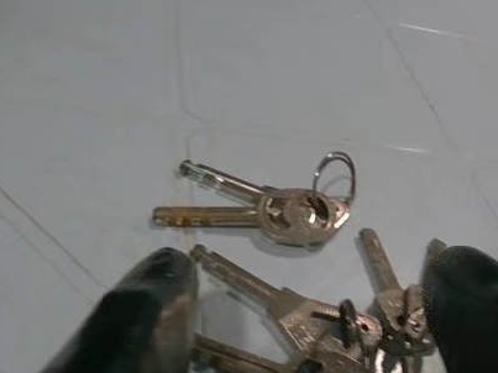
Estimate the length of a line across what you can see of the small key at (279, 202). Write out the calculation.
Physical span ≈ 6.4 cm
Opposite edges: (155, 209), (352, 198)
Span in the image = √((352 - 155)² + (209 - 198)²) = 197 px
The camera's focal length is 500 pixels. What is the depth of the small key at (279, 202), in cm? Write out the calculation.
Depth = focal length × physical span / span in the image = 500 × 6.4 / 197 = 16.2 cm
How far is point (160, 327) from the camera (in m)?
0.075
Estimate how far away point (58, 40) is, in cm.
19.8
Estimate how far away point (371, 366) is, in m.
0.127
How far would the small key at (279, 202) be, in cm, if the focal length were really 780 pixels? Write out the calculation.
Depth = focal length × physical span / span in the image = 780 × 6.4 / 197 = 25.3 cm
